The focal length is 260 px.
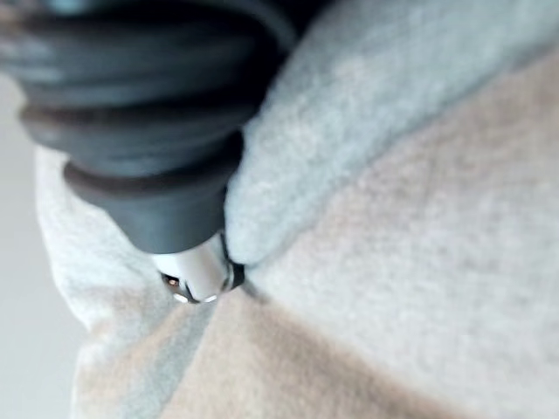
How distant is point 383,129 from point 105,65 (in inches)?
2.26

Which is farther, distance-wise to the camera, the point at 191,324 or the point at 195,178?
the point at 191,324

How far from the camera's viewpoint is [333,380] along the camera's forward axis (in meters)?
0.071

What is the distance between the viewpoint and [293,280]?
0.074 m

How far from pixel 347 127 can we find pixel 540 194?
0.124 feet

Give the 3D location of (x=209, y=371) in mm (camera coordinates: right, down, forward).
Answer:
(-22, 54, 93)

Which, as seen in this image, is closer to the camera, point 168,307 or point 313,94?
point 313,94

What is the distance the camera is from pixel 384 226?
6.2 centimetres

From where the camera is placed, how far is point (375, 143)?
6.2cm

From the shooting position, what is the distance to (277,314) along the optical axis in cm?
8.2

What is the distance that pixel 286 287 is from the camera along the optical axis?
0.076m

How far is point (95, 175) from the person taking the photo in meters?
0.064

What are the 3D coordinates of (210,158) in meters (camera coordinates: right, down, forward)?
(-0.015, -0.015, 0.066)

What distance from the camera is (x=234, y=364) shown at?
86 millimetres

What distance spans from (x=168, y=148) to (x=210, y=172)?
1.1 centimetres

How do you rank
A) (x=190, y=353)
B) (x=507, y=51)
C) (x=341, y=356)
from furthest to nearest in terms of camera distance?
(x=190, y=353) > (x=341, y=356) > (x=507, y=51)

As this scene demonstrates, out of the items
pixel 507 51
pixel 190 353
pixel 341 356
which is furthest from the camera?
pixel 190 353

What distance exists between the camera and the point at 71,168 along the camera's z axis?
0.217 ft

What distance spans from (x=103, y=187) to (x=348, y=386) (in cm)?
8.0

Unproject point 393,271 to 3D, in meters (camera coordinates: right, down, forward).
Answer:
(0.028, 0.012, 0.061)

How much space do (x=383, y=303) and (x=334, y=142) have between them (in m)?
0.040

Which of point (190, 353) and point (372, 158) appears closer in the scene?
point (372, 158)
